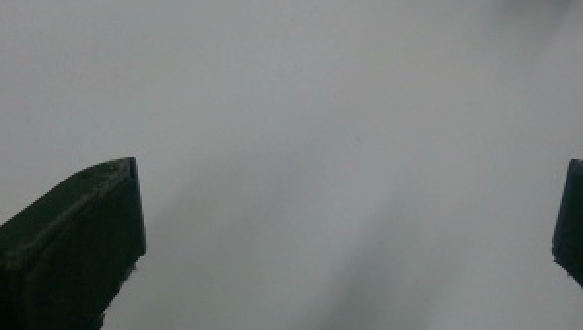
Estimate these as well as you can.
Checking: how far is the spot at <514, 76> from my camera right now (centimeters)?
25.8

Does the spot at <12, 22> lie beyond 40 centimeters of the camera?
No

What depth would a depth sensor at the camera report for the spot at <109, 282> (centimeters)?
7.9

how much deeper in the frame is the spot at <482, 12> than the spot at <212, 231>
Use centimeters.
8.7

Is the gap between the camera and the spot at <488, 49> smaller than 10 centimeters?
No

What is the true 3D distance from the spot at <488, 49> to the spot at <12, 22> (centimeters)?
31.7

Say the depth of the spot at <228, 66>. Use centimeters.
26.1

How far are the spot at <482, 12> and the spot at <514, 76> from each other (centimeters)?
6.2

